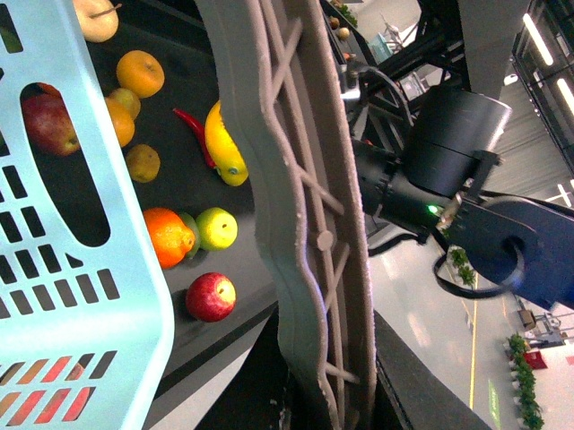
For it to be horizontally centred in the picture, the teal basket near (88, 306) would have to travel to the right.
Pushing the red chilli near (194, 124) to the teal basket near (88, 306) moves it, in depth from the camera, closer
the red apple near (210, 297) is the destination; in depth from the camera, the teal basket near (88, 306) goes farther
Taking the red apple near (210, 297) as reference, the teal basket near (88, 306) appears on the left side in the photo.
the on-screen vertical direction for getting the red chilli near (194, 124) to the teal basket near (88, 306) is down
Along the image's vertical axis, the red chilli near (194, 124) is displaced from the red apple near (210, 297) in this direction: up.
